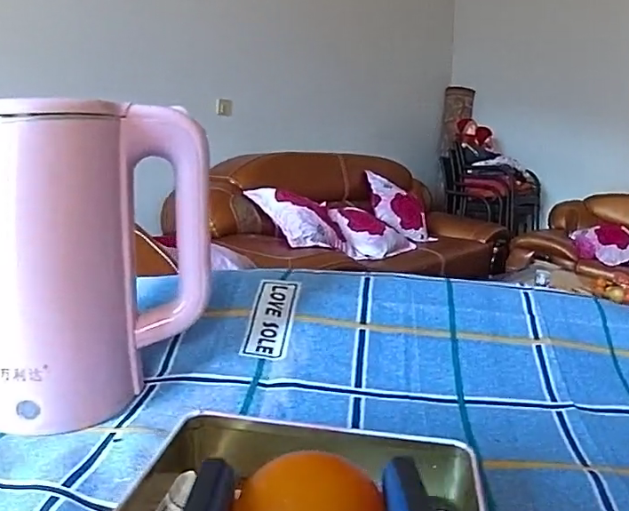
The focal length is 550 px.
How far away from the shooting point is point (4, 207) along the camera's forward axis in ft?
0.959

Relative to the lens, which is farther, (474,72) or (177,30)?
(474,72)

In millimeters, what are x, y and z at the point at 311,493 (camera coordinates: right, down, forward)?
(-1, 48, 102)

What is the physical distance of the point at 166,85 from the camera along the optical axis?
99.40 inches

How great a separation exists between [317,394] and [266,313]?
0.104 meters

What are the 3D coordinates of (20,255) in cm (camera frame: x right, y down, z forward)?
(-17.9, -0.5, 29.9)

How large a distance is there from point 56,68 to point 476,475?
2381 millimetres

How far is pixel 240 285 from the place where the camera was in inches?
19.37

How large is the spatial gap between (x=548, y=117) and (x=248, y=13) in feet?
8.573

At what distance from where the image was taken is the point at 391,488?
0.346 ft

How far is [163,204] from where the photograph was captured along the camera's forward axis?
260.7 cm

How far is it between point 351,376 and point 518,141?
436.1 cm

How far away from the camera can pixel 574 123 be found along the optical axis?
3.975 m

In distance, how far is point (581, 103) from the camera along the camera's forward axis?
392.0cm

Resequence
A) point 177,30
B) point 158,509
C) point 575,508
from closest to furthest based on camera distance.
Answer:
point 158,509 < point 575,508 < point 177,30

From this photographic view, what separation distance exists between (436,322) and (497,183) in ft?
12.043

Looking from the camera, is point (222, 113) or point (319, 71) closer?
point (222, 113)

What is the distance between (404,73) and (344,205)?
1.618 meters

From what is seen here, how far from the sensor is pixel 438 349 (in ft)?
1.421

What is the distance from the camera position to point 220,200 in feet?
8.198

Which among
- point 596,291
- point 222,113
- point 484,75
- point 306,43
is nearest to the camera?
point 596,291

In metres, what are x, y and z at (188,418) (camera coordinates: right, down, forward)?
(-0.065, 0.082, 0.264)

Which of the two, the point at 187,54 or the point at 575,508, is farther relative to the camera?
the point at 187,54
